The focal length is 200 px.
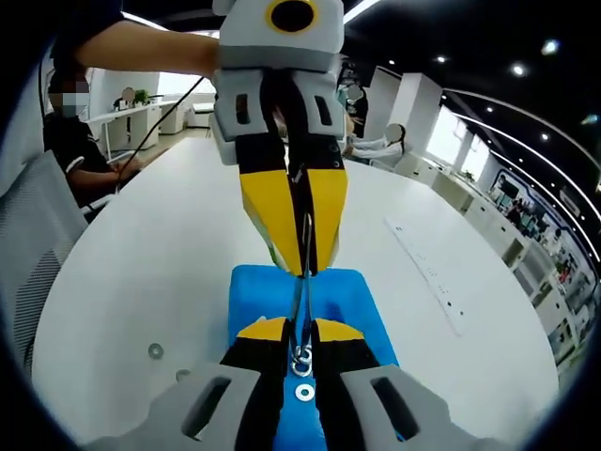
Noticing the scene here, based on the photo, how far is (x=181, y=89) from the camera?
294.2 centimetres

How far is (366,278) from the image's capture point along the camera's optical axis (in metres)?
0.258

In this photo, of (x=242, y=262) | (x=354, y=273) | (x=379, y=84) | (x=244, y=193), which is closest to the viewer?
(x=244, y=193)

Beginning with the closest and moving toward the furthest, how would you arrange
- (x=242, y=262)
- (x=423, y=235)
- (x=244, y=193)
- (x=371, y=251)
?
(x=244, y=193), (x=242, y=262), (x=371, y=251), (x=423, y=235)

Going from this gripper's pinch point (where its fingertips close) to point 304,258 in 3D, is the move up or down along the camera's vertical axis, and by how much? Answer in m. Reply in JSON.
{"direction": "up", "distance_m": 0.049}

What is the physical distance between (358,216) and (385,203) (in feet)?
0.515

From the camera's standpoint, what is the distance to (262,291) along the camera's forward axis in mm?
174

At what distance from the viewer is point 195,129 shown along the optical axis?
142.94 inches

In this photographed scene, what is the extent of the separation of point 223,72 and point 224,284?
19.5 cm

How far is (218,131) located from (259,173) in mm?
35

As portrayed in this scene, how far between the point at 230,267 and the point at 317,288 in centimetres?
10.4

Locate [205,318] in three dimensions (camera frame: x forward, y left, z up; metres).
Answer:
(0.160, 0.093, -0.084)

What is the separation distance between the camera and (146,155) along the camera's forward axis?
6.927 feet

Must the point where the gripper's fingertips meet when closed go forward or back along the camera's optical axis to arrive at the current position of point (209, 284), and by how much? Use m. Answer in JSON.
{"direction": "forward", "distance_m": 0.067}

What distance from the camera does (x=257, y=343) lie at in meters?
0.077

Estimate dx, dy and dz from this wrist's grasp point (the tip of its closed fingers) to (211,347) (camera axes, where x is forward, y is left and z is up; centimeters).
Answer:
(1.4, 8.4, -4.1)

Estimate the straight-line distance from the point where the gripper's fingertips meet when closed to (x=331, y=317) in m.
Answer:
0.080

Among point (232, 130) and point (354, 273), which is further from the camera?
point (354, 273)

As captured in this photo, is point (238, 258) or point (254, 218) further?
point (238, 258)

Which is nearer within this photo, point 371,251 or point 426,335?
point 426,335

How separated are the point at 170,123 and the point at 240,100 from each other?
14.217 ft

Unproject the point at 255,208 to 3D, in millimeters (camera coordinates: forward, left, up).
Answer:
(79, 19, 9)

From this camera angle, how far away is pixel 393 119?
3554 mm

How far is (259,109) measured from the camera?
9.0 centimetres

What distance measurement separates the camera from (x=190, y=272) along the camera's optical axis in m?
0.194

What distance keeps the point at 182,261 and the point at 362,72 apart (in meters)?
1.972

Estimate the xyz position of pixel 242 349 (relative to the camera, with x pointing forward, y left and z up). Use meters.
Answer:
(0.069, 0.025, -0.050)
